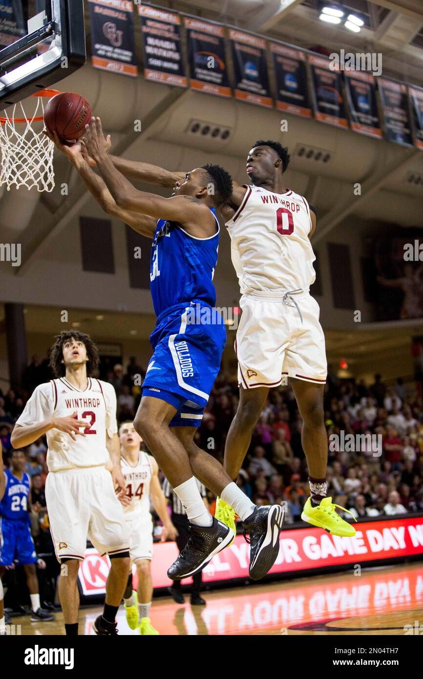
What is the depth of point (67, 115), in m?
4.625
